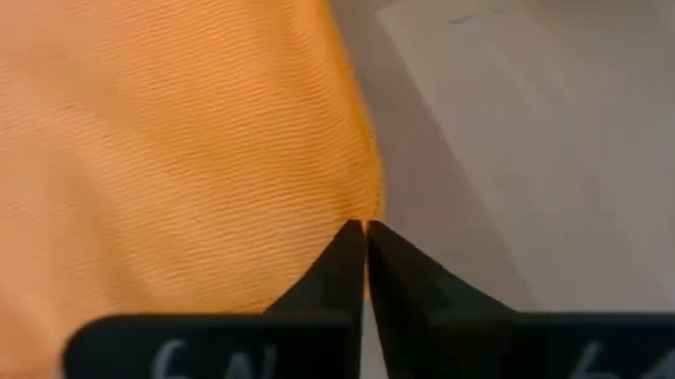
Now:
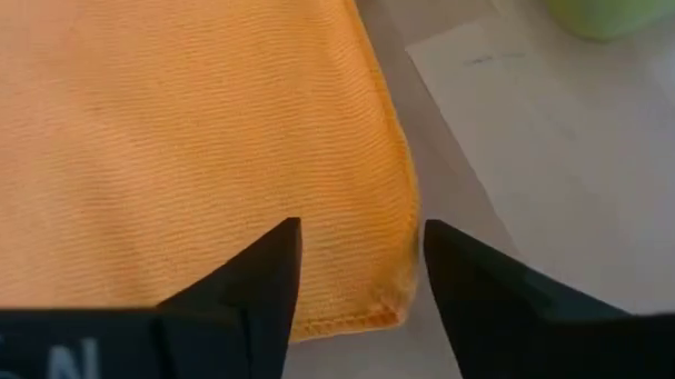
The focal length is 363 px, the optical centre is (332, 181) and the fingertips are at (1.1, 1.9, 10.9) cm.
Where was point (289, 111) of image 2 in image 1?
[256, 101]
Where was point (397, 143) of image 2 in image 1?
[361, 126]
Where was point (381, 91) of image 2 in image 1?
[347, 71]
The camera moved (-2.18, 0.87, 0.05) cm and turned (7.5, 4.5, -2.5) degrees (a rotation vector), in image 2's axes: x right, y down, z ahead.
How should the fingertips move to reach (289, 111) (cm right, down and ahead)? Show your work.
Same point in image 1: (256, 101)
Lens distortion: small
Without the rotation = (256, 101) rotated by (-7.5, -4.5, 2.5) degrees = (230, 145)
Shift in x = 230 − 289 = -59 px
Pixels from centre = 230 − 332 = -102 px
Depth = (focal length × move right − pixels from centre × move ahead) / shift = (363 × (-2.18) − (-102) × 0.05) / (-59) = (-791.34 − (-5.1)) / (-59) = -786.24 / (-59) = 13.3 cm
Right of the camera = (x − centre x) × depth / focal length = (289 − 332) × 13.3 / 363 = -1.6 cm
Down from the camera = (y − centre y) × depth / focal length = (111 − 181) × 13.3 / 363 = -2.6 cm
Offset = (right, down, depth) − fingertips = (-1.6, -2.6, 13.3) − (1.1, 1.9, 10.9) = (-2.7, -4.5, 2.4) cm
Is that point where the fingertips would close? no
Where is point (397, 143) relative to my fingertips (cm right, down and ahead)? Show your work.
Same point in image 1: (361, 126)
Lens distortion: small
Without the rotation = (361, 126) rotated by (-7.5, -4.5, 2.5) degrees = (334, 175)
Shift in x = 334 − 397 = -63 px
Pixels from centre = 334 − 332 = 2 px
Depth = (focal length × move right − pixels from centre × move ahead) / shift = (363 × (-2.18) − 2 × 0.05) / (-63) = (-791.34 − 0.1) / (-63) = -791.44 / (-63) = 12.6 cm
Right of the camera = (x − centre x) × depth / focal length = (397 − 332) × 12.6 / 363 = 2.3 cm
Down from the camera = (y − centre y) × depth / focal length = (143 − 181) × 12.6 / 363 = -1.3 cm
Offset = (right, down, depth) − fingertips = (2.3, -1.3, 12.6) − (1.1, 1.9, 10.9) = (1.2, -3.2, 1.7) cm
Is that point where the fingertips would close? no
